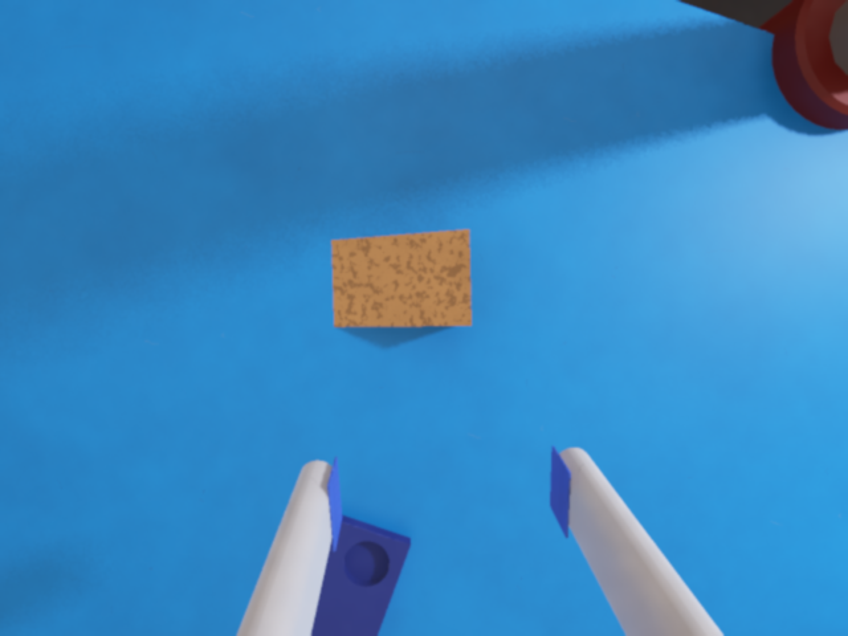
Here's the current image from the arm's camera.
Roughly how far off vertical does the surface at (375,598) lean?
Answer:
90 deg
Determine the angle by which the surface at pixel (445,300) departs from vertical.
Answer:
68 deg
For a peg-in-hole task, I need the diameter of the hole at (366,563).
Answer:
3 centimeters
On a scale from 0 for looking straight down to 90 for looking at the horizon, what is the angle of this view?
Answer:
3 deg
